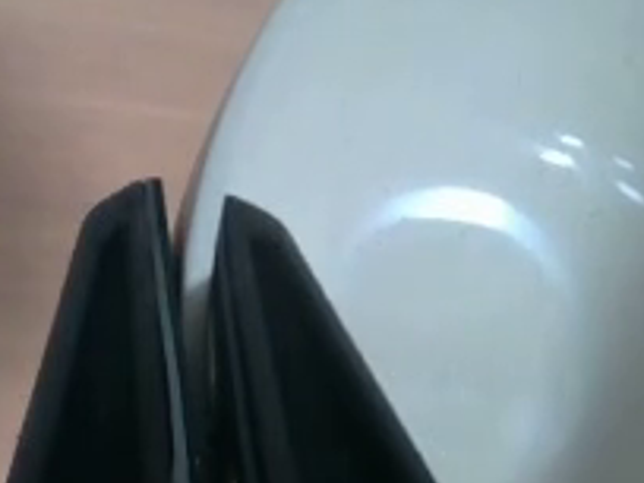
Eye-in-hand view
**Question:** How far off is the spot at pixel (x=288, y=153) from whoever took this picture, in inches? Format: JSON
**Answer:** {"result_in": 5.6}

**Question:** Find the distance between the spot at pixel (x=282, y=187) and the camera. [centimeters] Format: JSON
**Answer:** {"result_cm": 14.3}

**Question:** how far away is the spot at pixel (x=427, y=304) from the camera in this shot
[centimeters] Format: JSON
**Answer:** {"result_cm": 16.3}

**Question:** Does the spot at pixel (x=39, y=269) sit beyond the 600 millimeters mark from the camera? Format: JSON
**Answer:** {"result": false}

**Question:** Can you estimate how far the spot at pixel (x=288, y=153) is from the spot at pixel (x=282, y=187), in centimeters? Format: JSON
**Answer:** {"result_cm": 0.5}

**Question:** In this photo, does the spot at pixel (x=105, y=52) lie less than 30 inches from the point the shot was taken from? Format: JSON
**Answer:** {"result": true}

